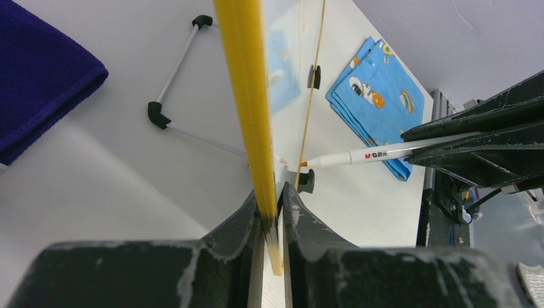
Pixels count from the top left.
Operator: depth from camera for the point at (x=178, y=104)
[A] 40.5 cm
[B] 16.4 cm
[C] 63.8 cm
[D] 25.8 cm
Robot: [D]
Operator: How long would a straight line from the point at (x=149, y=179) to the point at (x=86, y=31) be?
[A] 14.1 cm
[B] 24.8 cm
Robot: [A]
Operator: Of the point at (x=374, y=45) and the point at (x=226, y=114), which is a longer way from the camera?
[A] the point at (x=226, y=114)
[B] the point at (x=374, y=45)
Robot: [B]
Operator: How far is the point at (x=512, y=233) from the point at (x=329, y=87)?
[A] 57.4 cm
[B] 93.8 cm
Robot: [A]
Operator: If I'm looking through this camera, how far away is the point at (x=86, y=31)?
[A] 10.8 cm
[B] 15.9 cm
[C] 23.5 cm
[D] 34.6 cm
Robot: [C]
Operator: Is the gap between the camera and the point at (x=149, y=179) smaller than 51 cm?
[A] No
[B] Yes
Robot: [B]
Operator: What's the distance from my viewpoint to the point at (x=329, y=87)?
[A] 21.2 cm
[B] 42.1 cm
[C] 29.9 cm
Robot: [B]
